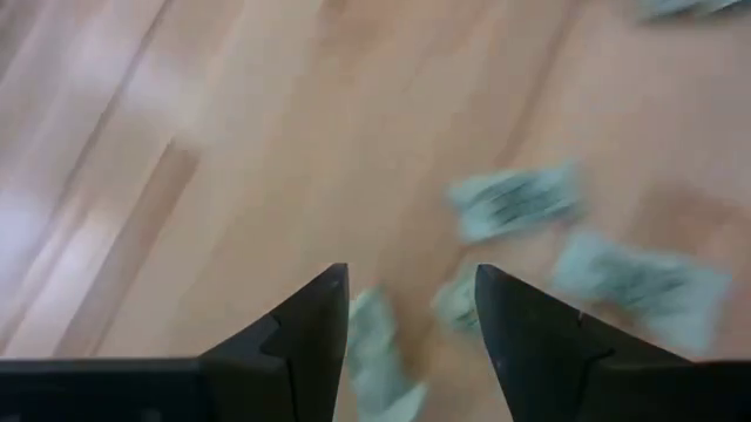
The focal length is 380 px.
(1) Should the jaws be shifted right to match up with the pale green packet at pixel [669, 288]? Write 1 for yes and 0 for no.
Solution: 1
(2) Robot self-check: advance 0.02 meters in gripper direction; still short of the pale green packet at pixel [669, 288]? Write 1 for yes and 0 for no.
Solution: 1
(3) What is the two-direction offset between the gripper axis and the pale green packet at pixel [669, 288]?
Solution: 0.104 meters right and 0.023 meters down
